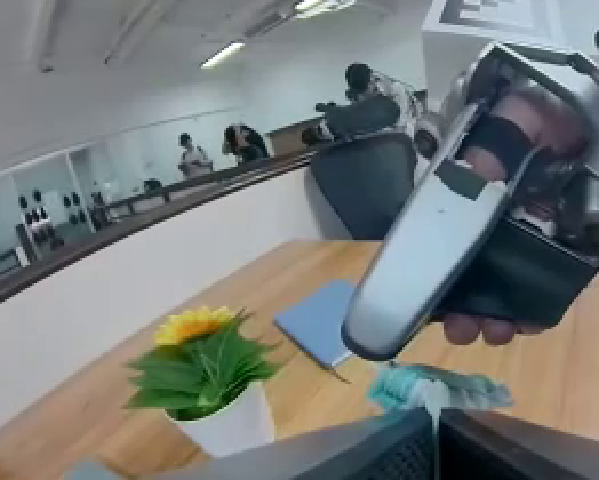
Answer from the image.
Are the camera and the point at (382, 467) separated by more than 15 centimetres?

No.

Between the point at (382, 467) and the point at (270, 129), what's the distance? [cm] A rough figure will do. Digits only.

603

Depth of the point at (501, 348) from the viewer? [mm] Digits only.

376

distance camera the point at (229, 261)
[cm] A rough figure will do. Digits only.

101

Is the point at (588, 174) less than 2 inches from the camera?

No.

